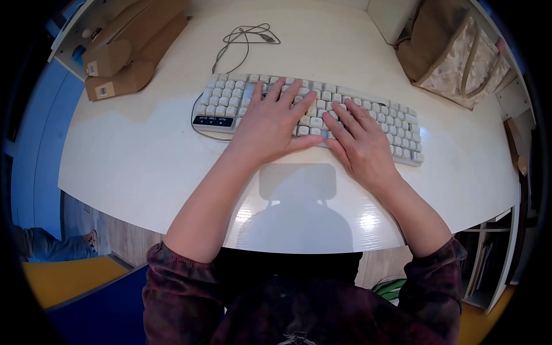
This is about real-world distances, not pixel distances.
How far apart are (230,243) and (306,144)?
19.2cm

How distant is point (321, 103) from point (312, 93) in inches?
0.90

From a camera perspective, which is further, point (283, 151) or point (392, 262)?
point (392, 262)

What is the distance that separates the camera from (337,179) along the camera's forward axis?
0.876 ft

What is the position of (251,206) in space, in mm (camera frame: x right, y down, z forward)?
(-32, 57, 265)

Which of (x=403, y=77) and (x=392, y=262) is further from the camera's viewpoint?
(x=392, y=262)

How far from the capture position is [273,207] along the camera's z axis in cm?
26.3

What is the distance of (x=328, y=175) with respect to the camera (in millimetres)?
269

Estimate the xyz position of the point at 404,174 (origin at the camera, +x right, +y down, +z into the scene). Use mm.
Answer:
(254, 11, 270)

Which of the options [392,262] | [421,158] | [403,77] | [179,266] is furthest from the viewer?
[392,262]

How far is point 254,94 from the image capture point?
264 millimetres

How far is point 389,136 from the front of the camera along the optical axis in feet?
0.839

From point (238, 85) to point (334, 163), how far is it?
212 mm

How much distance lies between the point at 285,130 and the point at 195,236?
0.625ft

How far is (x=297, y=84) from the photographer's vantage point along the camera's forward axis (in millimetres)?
270

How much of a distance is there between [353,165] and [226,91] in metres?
0.242

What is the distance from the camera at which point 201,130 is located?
274 millimetres

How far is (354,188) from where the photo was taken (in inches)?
10.30

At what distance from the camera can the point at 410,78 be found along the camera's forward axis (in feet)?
0.950

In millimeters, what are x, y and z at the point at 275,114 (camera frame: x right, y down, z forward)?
(5, -75, 236)

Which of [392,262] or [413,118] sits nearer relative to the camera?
[413,118]

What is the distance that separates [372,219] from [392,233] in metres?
0.054

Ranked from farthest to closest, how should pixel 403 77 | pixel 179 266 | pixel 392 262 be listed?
1. pixel 392 262
2. pixel 403 77
3. pixel 179 266
